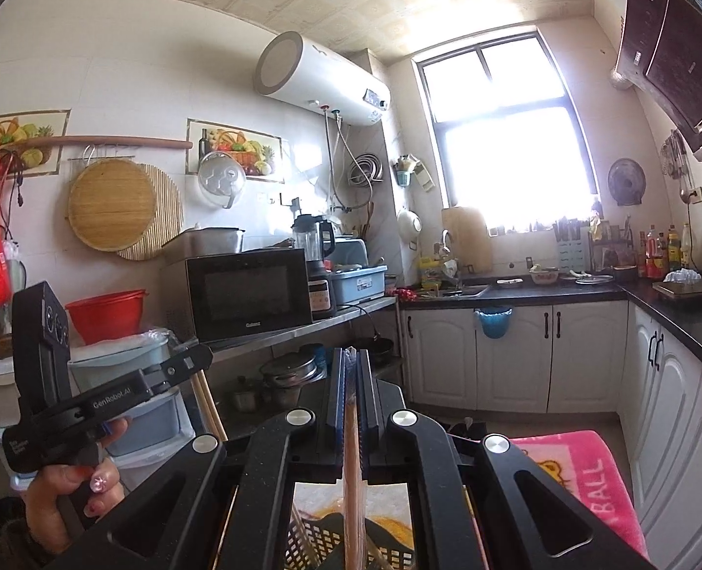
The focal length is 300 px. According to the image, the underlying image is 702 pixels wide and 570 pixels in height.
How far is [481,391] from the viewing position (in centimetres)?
143.7

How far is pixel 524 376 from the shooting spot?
128.2 cm

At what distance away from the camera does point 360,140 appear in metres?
1.94

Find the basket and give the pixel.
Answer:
(332, 546)

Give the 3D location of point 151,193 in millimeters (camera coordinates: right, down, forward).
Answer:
(-782, -359, 950)

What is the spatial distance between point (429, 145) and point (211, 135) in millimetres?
1526

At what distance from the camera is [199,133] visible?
1.15 m

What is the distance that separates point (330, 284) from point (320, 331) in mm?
491

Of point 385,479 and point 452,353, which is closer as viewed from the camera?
point 385,479

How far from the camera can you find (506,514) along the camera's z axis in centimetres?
4.3

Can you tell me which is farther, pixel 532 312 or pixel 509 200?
pixel 509 200

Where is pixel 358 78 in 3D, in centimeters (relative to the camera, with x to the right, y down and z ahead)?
(4.6, -123.4, 148.6)

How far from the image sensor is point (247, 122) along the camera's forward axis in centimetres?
136.4

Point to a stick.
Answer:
(352, 476)

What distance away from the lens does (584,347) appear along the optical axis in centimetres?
107.5

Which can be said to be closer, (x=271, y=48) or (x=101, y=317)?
(x=101, y=317)

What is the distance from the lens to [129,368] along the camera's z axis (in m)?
0.61

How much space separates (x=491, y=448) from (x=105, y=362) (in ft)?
2.75

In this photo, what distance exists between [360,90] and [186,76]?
3.310ft
